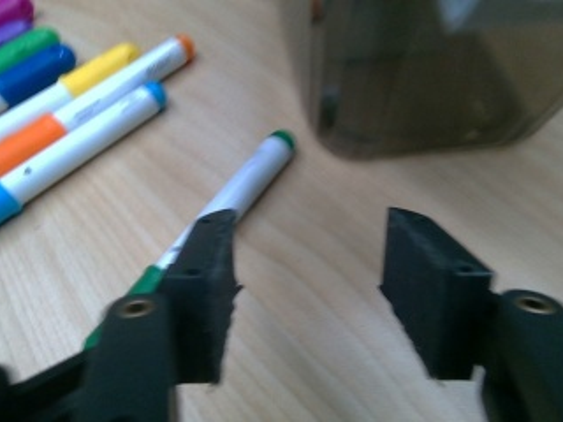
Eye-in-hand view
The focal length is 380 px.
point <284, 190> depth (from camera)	18.5 centimetres
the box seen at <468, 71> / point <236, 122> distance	11.4 centimetres
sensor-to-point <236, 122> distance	20.7 centimetres
